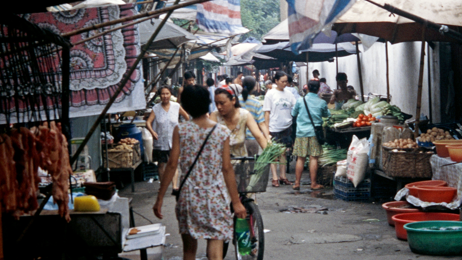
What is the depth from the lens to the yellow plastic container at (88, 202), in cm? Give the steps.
Edge pixels: (73, 205), (99, 205)
True size across the line of sight ≈ 23.6 cm
Apparent size = 99 - 73 = 26 px
Focal length ≈ 620 px
Depth = focal length * true size / apparent size = 620 * 23.6 / 26 = 562.8 cm
